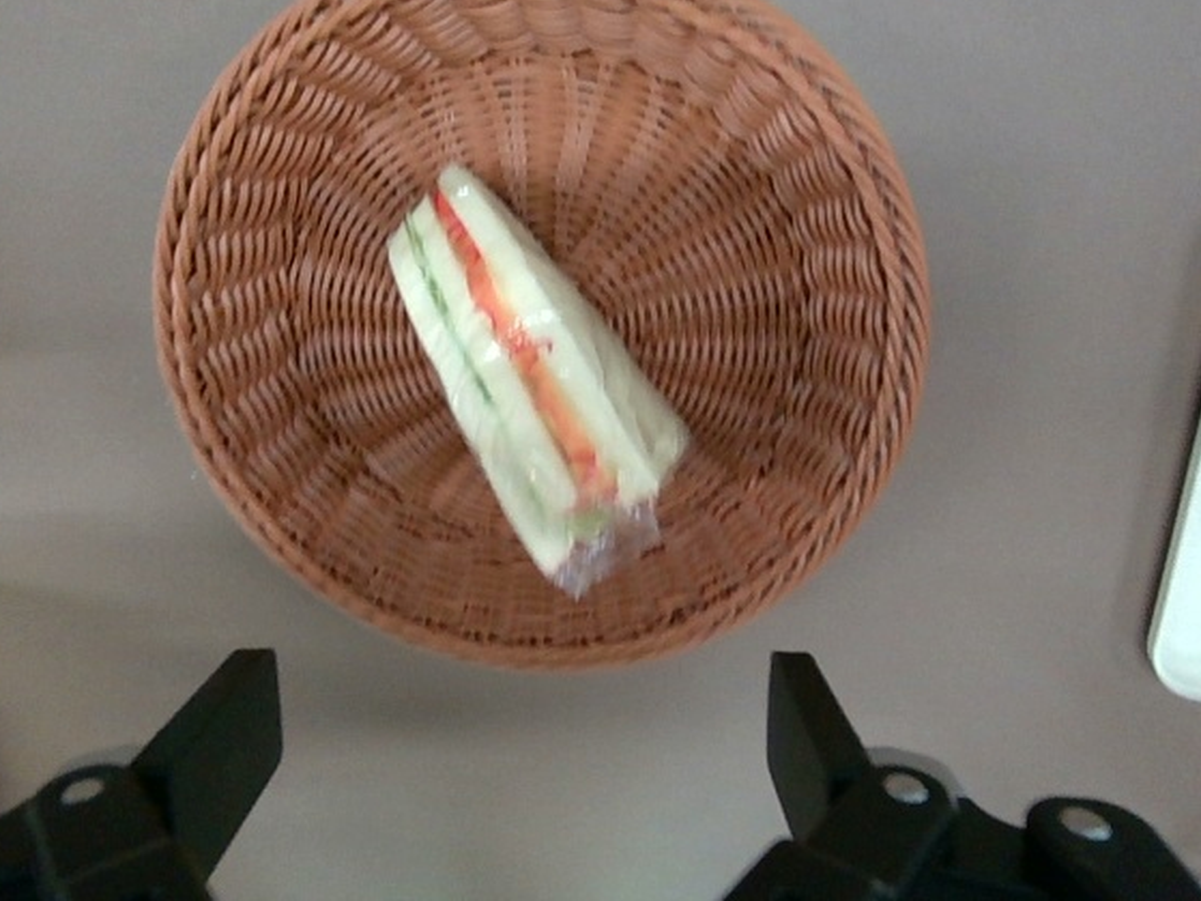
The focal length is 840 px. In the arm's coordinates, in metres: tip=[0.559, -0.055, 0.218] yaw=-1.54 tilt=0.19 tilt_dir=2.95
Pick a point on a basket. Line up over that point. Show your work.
Basket: pixel (802, 149)
Spot straight below the gripper: (564, 450)
Offset right in the image ≈ 0.083 m
Offset up in the image ≈ 0.084 m
Image right, in the arm's axes = (cos(yaw), sin(yaw)) = (cos(-1.54), sin(-1.54)) = (0.031, -1.000)
Image up, in the arm's axes = (-sin(yaw), cos(yaw)) = (1.000, 0.031)
Move = offset right * image right + offset up * image up = 0.083 * (0.031, -1.000) + 0.084 * (1.000, 0.031) = (0.087, -0.080) m
New position = tip + move = (0.559, -0.055) + (0.087, -0.080) = (0.646, -0.135) m
Distance to move = sqrt(0.087^2 + (-0.080)^2) = 0.118 m
Lined up before moving (within 0.02 m)? 0.118 >= 0.02, so no
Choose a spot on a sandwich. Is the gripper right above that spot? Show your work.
Sandwich: pixel (533, 375)
Spot straight below the gripper: (564, 450)
Offset right in the image ≈ -0.011 m
Offset up in the image ≈ 0.018 m
Image right, in the arm's axes = (cos(yaw), sin(yaw)) = (cos(-1.54), sin(-1.54)) = (0.031, -1.000)
Image up, in the arm's axes = (-sin(yaw), cos(yaw)) = (1.000, 0.031)
Move = offset right * image right + offset up * image up = -0.011 * (0.031, -1.000) + 0.018 * (1.000, 0.031) = (0.018, 0.012) m
New position = tip + move = (0.559, -0.055) + (0.018, 0.012) = (0.577, -0.043) m
Distance to move = sqrt(0.018^2 + 0.012^2) = 0.022 m
Lined up (within 0.02 m)? 0.022 >= 0.02, so no
